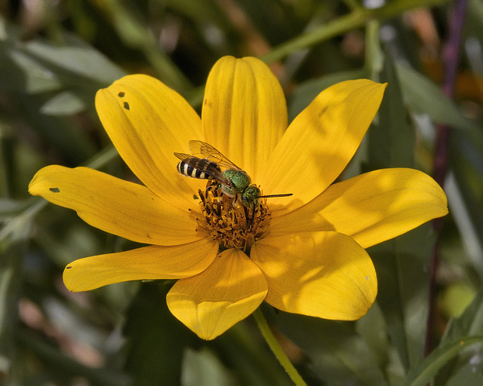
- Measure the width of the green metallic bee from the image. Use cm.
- 0.3 cm
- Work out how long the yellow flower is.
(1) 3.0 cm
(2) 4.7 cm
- (2)
